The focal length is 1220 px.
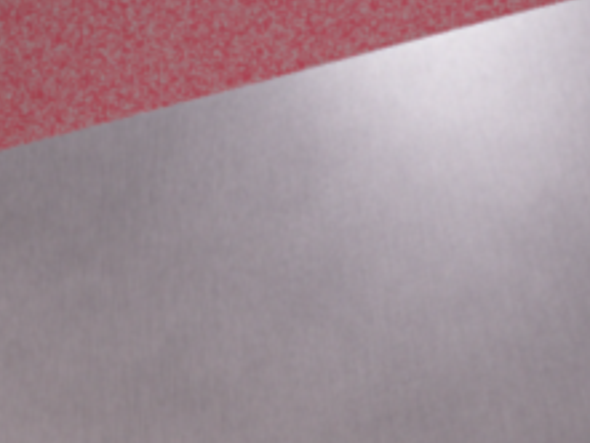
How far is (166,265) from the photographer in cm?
54.8

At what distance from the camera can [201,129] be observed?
595 mm

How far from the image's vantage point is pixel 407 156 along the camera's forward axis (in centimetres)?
54.7

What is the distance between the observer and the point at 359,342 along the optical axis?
49.3cm

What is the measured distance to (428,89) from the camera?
56.9cm

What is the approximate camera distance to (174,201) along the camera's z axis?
0.570 metres

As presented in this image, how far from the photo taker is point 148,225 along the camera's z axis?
0.566 meters
